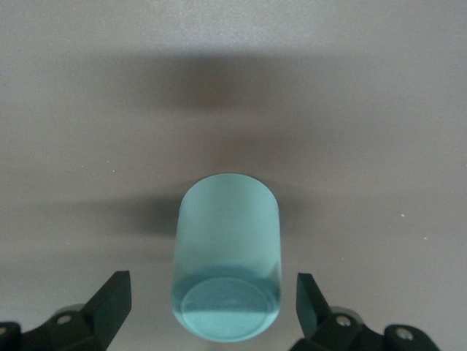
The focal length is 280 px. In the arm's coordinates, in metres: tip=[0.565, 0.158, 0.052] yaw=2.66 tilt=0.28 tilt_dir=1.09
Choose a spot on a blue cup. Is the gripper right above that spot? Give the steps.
Blue cup: at (226, 287)
Where the gripper would land: (216, 279)
Offset right in the picture: about 0.006 m
Offset up in the picture: about 0.018 m, after correcting for the viewing angle (in raw pixels, the point is below the landing spot)
Picture right, in the arm's axes = (cos(yaw), sin(yaw)) = (cos(2.66), sin(2.66)) = (-0.886, 0.463)
Picture up, in the arm's axes = (-sin(yaw), cos(yaw)) = (-0.463, -0.886)
Move = offset right * picture right + offset up * picture up = 0.006 * (-0.886, 0.463) + 0.018 * (-0.463, -0.886) = (-0.014, -0.013) m
Target = tip + move = (0.565, 0.158) + (-0.014, -0.013) = (0.551, 0.145) m
Distance to move = sqrt((-0.014)^2 + (-0.013)^2) = 0.019 m
Lined up (within 0.02 m)? 0.019 < 0.02, so yes
